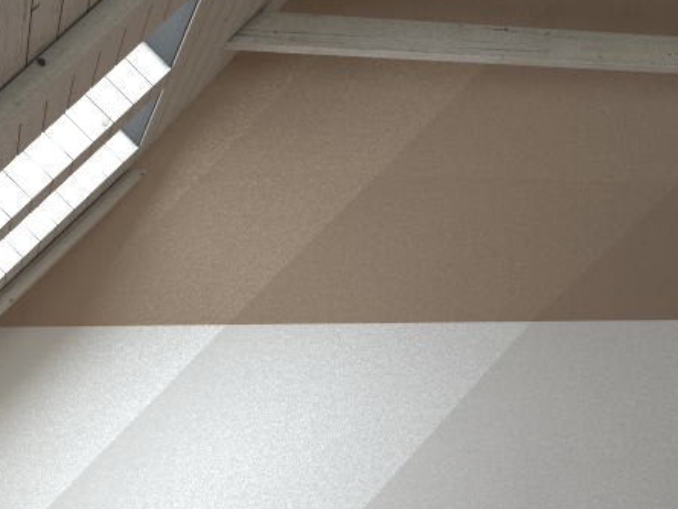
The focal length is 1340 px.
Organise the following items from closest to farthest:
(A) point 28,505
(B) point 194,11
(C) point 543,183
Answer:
(B) point 194,11, (A) point 28,505, (C) point 543,183

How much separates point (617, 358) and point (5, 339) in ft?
6.44

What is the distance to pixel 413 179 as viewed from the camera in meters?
4.05

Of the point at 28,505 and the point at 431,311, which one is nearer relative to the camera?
the point at 28,505

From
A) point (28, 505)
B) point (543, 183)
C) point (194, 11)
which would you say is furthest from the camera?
point (543, 183)

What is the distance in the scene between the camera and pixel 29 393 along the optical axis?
3.93m

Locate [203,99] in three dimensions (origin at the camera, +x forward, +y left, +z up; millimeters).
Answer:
(3801, 371, 418)

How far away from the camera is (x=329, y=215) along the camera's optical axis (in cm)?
404

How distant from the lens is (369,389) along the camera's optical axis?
419 cm

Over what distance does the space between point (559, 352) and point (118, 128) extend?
73.4 inches

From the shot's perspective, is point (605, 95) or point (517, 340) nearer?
point (605, 95)

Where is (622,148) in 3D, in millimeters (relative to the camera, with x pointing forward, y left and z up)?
(4178, -877, 324)

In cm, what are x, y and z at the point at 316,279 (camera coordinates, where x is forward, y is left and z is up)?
(412, 7, -8)

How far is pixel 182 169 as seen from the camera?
3.87m

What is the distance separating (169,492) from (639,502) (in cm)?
155

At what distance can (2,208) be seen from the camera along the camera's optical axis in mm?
2897

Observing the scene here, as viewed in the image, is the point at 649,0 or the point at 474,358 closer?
the point at 649,0

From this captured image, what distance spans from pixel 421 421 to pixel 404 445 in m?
0.10

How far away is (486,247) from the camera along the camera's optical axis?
422 centimetres

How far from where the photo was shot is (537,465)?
14.1 ft

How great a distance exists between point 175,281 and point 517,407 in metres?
1.17

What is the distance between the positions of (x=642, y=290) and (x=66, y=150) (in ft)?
7.20

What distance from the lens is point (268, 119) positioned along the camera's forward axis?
12.7ft
